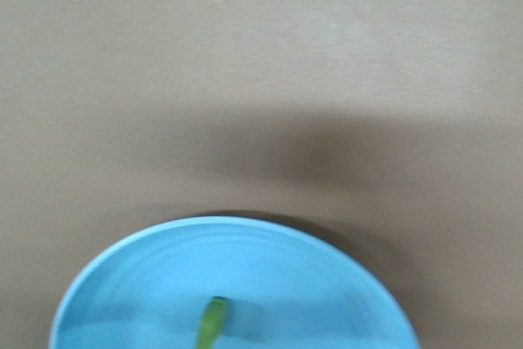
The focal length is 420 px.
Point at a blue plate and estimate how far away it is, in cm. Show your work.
Location: (305, 304)
Opposite edges: (50, 337), (407, 321)
Apparent span = sqrt((407 - 50)^2 + (337 - 321)^2) = 357 px
True span: about 18.2 cm
Distance from the camera = focal length * true span / apparent span = 420 * 18.2 / 357 = 21.4 cm
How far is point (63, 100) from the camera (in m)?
0.204
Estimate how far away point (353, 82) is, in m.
0.197
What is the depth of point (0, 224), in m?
0.226
